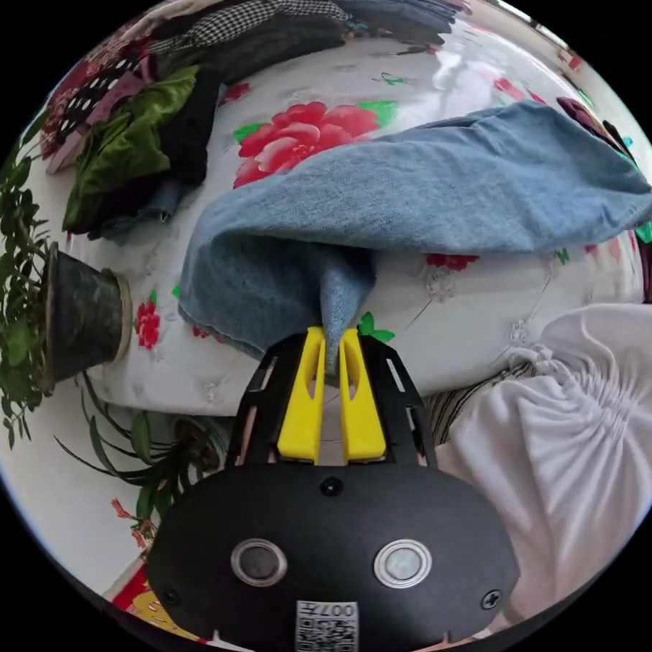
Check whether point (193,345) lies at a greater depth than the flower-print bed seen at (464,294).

Yes.

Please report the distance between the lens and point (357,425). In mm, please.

68

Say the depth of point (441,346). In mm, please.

196

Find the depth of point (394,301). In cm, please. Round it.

20

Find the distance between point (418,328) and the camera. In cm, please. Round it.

20

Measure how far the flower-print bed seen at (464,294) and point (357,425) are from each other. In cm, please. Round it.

20

